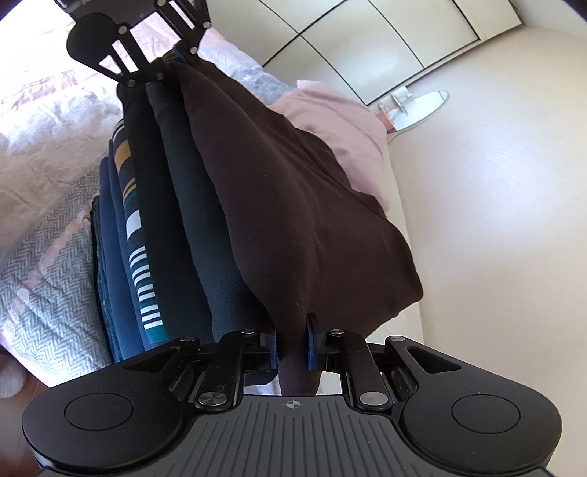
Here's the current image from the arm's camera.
Weighing pixel (191, 348) against pixel (118, 424) for camera distance, the nearer is pixel (118, 424).
Of pixel (71, 139) and pixel (449, 361), the camera is closer to pixel (449, 361).
Pixel (52, 247) lies at roughly 0.286 m from the camera.
From the viewpoint of this photo, pixel (234, 375) is 0.069 m away.
